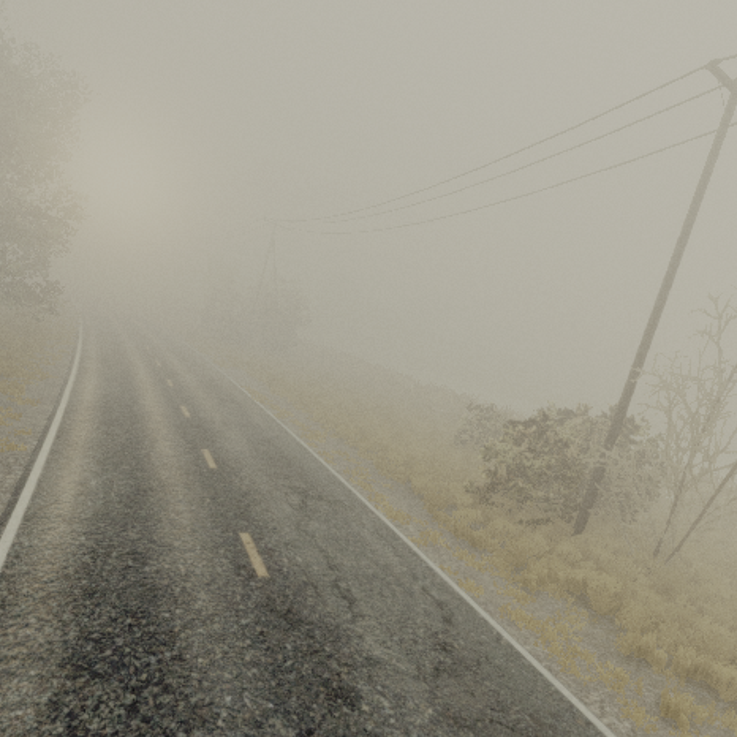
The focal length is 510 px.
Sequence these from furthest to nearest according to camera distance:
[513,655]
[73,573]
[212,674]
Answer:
[513,655] → [73,573] → [212,674]

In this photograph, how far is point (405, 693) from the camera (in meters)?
5.76

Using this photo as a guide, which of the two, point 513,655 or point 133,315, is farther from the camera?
point 133,315

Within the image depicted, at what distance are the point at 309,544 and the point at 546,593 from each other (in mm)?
4979

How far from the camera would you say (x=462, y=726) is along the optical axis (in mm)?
5450

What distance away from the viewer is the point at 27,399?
14714 mm

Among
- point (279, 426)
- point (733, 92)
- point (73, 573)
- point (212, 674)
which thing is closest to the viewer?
point (212, 674)

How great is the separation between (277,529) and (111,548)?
3.00 meters

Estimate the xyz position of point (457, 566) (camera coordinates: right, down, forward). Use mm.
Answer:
(1863, 4202, 10312)

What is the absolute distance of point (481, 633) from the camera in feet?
25.1

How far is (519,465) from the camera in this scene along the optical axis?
49.7 ft

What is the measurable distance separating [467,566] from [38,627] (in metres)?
7.80

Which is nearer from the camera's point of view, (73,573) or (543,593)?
(73,573)

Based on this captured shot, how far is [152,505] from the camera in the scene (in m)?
9.31

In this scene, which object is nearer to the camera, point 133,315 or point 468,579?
point 468,579

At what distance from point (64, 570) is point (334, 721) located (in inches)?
172

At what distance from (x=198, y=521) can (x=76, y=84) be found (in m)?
28.7

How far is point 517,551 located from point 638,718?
4.56m

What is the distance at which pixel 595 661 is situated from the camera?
26.0 ft

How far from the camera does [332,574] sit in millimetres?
8225

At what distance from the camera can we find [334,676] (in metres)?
5.76

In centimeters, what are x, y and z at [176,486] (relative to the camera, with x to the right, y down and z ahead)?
(-410, 255, 1046)
